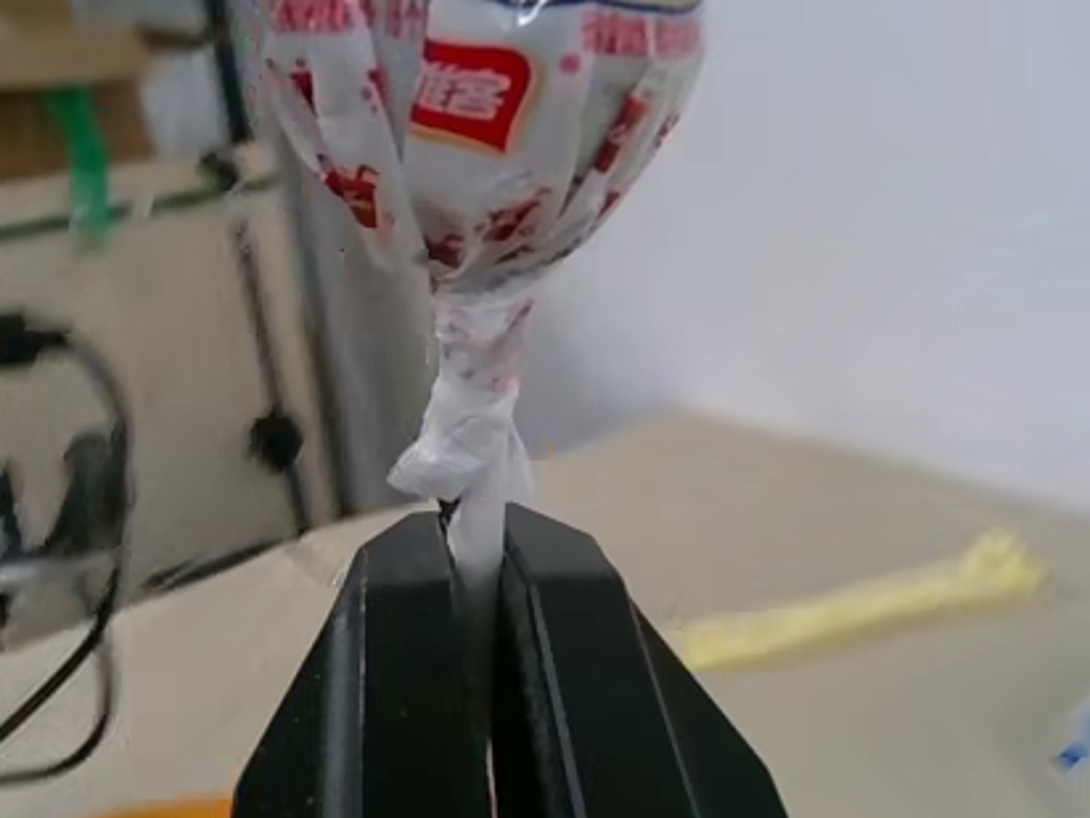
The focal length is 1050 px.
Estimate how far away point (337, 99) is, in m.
0.083
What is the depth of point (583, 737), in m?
0.065
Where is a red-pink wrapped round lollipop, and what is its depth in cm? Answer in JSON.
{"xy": [490, 11], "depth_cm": 7.7}
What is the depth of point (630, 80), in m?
0.082
